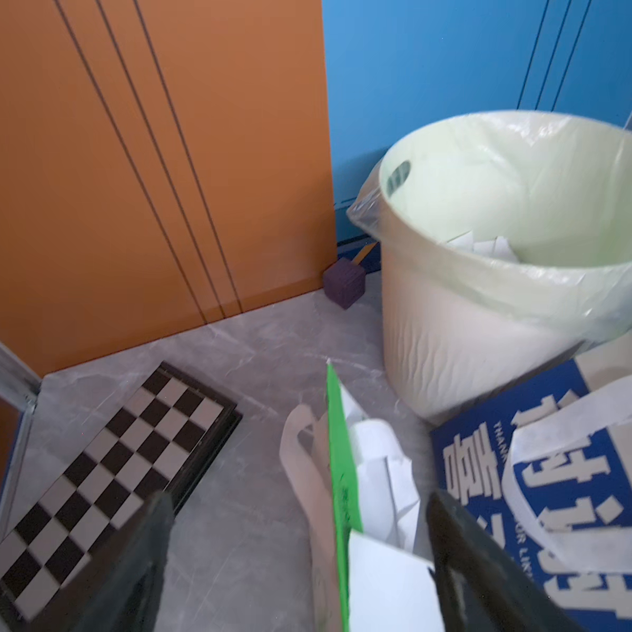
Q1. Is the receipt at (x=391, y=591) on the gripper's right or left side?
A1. right

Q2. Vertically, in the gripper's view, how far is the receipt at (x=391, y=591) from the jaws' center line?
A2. down by 13.6 centimetres

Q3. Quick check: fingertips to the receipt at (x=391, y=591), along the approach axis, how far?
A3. 4.9 centimetres

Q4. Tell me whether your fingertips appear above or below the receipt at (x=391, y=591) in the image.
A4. above

